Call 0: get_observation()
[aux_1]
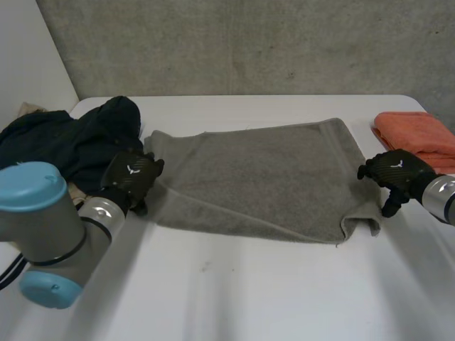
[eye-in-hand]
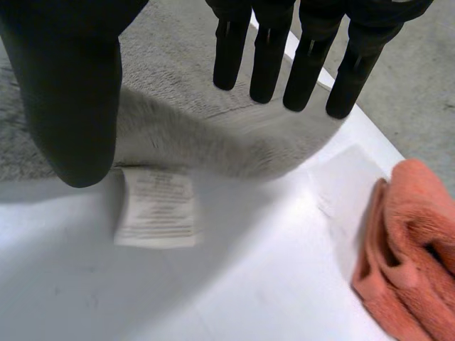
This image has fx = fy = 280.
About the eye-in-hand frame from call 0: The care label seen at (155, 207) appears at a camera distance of 16 cm.
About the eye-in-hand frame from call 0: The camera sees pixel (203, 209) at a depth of 18 cm.
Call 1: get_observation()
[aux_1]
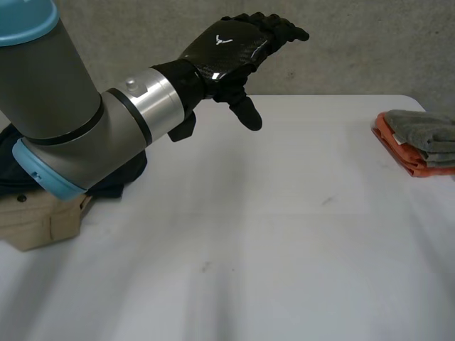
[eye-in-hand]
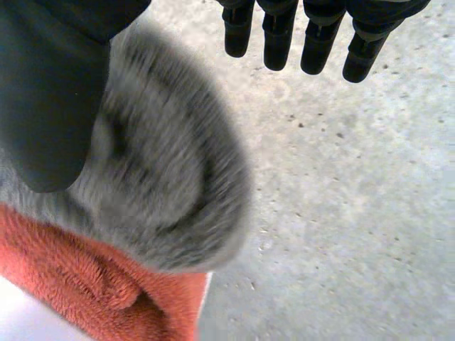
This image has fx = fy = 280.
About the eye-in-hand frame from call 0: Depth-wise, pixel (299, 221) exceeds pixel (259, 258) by 4 cm.
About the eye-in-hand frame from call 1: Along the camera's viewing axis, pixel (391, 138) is 51 cm out.
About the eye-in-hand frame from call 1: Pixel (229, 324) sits 58 cm from the camera.
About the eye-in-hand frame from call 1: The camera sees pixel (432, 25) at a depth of 48 cm.
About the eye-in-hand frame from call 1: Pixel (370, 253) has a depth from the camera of 53 cm.
